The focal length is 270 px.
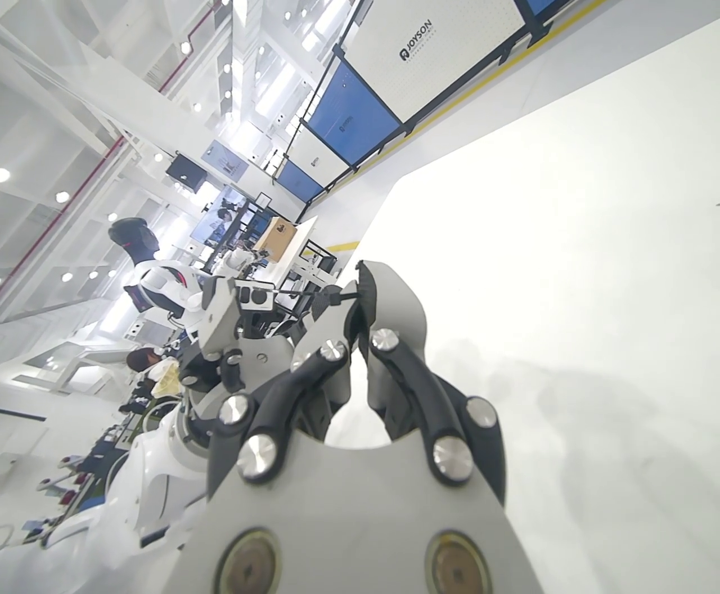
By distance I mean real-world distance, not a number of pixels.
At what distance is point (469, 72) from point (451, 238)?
2.558 metres

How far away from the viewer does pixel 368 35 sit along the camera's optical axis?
223.8 centimetres

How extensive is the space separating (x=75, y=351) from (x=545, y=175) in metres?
6.768

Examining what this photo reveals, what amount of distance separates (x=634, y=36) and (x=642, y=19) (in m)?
0.100

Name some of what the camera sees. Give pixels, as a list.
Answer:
- zip tie (339, 297)

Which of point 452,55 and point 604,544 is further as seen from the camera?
point 452,55

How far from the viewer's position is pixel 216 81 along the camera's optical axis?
4801 millimetres

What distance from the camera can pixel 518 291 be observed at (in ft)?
0.847

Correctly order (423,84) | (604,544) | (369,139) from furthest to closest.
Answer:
(369,139) → (423,84) → (604,544)

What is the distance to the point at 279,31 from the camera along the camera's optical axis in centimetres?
437.1

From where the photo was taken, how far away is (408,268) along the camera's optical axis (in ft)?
1.413

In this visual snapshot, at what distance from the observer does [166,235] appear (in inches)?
202.57

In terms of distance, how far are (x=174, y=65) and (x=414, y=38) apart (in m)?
5.184

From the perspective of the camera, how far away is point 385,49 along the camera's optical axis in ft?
7.459

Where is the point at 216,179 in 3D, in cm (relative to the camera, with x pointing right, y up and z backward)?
(-296.6, 206.4, -497.9)

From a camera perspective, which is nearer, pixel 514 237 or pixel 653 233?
pixel 653 233

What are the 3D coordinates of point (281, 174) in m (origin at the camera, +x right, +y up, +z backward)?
(-1.680, 2.191, -5.040)

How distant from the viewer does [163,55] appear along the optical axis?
14.859 ft
